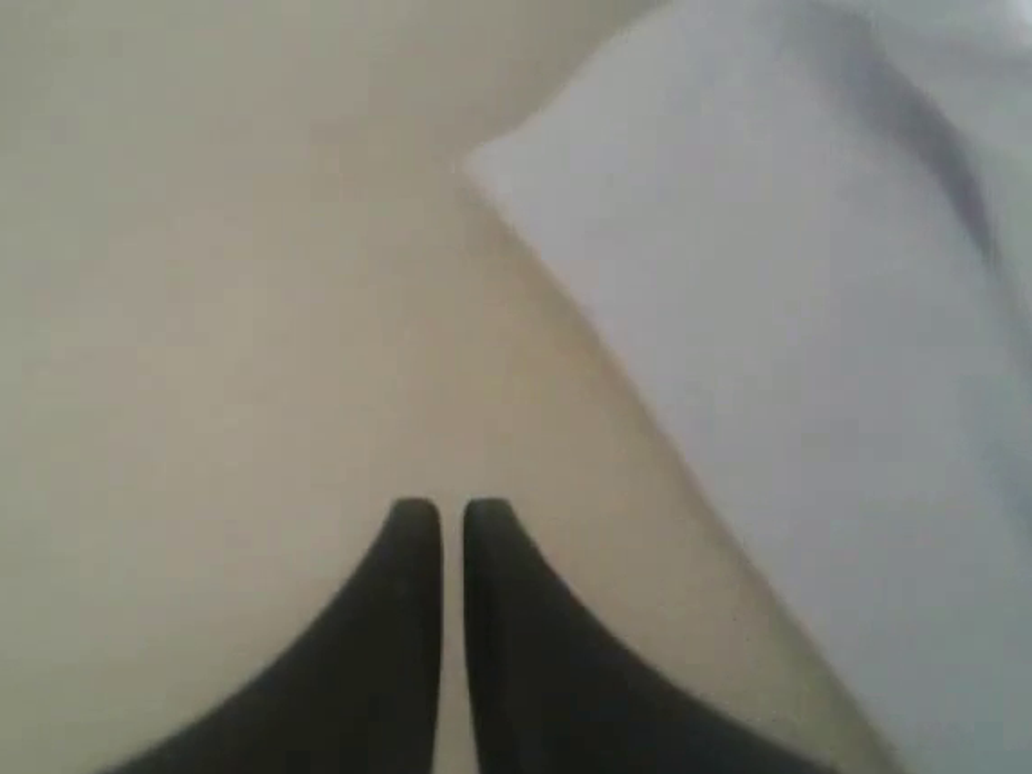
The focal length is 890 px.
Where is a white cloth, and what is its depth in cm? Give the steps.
Position in the image: (740, 193)
Edge pixels: (726, 519), (1018, 305)
Span in the image = sqrt((1018 - 726)^2 + (519 - 305)^2) = 362 px
Physical span: about 10.3 cm
Depth = focal length * physical span / span in the image = 890 * 10.3 / 362 = 25.3 cm
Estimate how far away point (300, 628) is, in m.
0.234
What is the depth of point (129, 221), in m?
0.262
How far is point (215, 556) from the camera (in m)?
0.239
